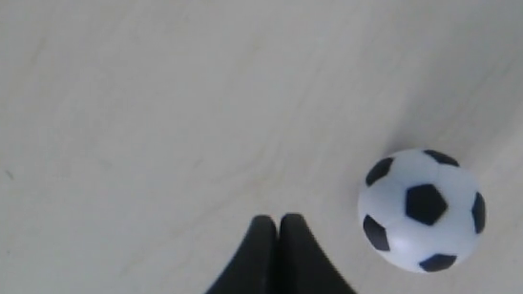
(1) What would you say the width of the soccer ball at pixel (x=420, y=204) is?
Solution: About 3 cm across.
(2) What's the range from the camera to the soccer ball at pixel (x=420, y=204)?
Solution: It's roughly 12 cm from the lens.
